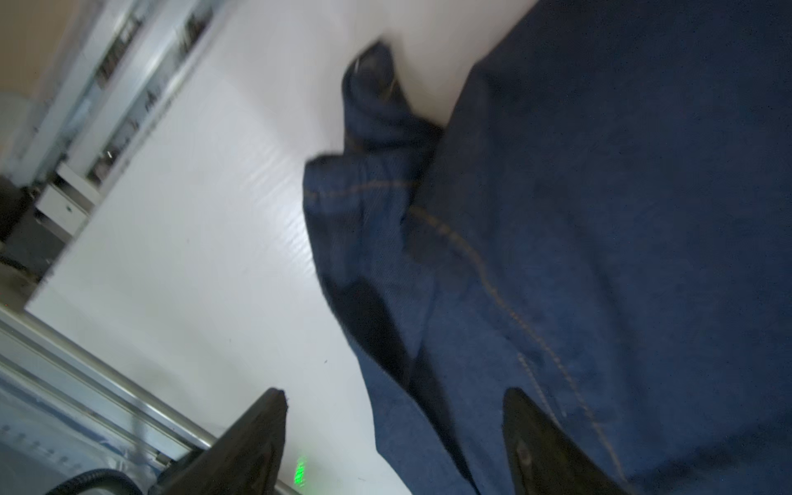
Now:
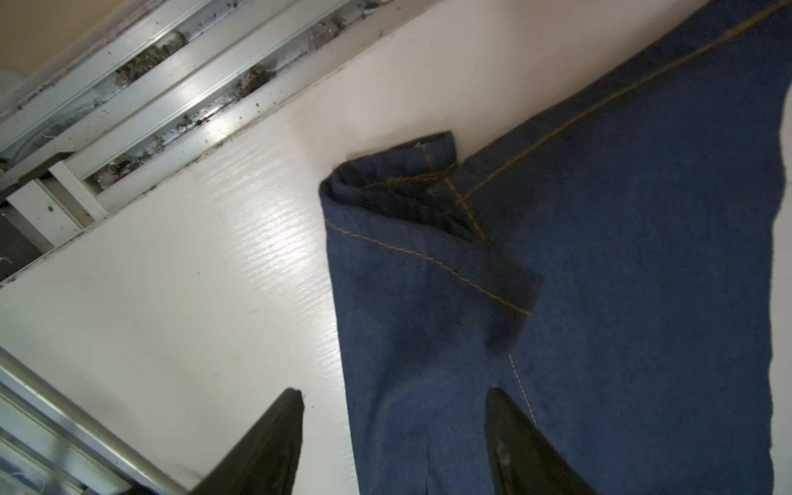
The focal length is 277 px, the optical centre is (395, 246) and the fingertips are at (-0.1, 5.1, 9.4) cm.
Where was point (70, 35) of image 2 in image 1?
[47, 47]
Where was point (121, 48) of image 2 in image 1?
[93, 49]
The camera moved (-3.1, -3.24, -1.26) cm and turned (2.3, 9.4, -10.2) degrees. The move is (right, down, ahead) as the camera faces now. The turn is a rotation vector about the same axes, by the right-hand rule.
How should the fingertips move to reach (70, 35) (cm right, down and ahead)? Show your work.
In image 1: (47, 47)
Lens distortion: small
With the camera's turn undone = (47, 47) rotated by (-2.3, -9.4, 10.2) degrees = (-28, -58)
Shift in x = -28 - 70 = -98 px
Pixels from centre = -28 - 395 = -423 px
Depth = (focal length * move right - pixels from centre * move ahead) / shift = (277 * (-3.1) - (-423) * (-1.26)) / (-98) = (-858.7 - 532.98) / (-98) = -1391.68 / (-98) = 14.2 cm
Right of the camera ≈ -16.7 cm
Down from the camera ≈ -10.2 cm
Offset = (right, down, depth) - fingertips = (-16.7, -10.2, 14.2) - (-0.1, 5.1, 9.4) = (-16.6, -15.3, 4.8) cm
Between the fingers? no
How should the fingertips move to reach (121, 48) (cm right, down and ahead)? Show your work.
In image 1: (93, 49)
Lens distortion: small
With the camera's turn undone = (93, 49) rotated by (-2.3, -9.4, 10.2) degrees = (37, -37)
Shift in y = -37 - 48 = -85 px
Pixels from centre = -37 - 246 = -283 px
Depth = (focal length * move down - pixels from centre * move ahead) / shift = (277 * (-3.24) - (-283) * (-1.26)) / (-85) = (-897.48 - 356.58) / (-85) = -1254.06 / (-85) = 14.8 cm
Right of the camera ≈ -14.7 cm
Down from the camera ≈ -9.9 cm
Offset = (right, down, depth) - fingertips = (-14.7, -9.9, 14.8) - (-0.1, 5.1, 9.4) = (-14.6, -15.0, 5.4) cm
Between the fingers? no
